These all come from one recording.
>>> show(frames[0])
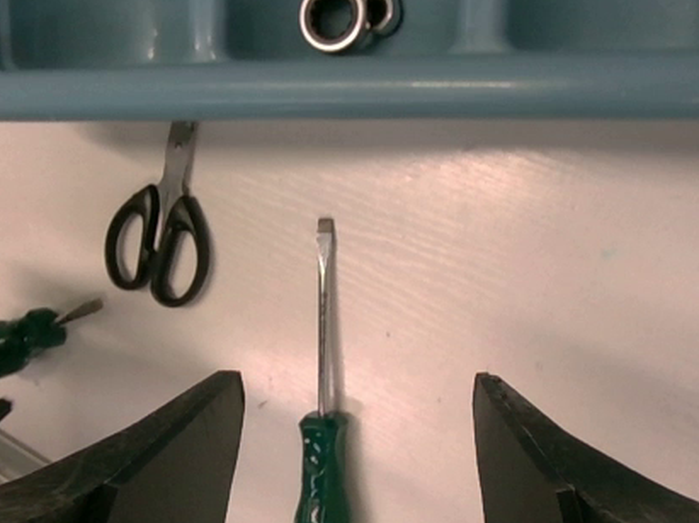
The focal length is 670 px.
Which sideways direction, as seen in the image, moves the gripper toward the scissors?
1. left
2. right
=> 1
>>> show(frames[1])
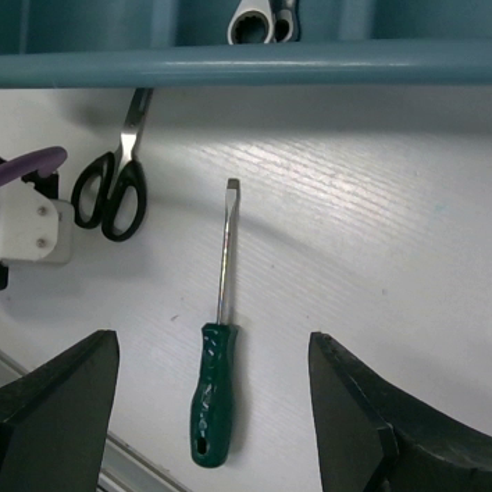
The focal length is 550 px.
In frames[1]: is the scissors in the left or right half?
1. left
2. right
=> 1
